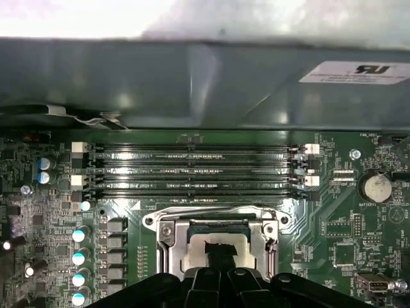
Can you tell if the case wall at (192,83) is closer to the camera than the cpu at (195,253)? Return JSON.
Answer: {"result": true}
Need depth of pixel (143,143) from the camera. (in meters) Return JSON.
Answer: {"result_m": 0.176}
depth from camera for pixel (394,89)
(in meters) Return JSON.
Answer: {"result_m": 0.086}
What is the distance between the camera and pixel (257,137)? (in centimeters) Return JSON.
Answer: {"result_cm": 17.9}
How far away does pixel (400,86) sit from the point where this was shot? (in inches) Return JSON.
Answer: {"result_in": 3.2}
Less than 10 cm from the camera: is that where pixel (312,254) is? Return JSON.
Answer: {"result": false}
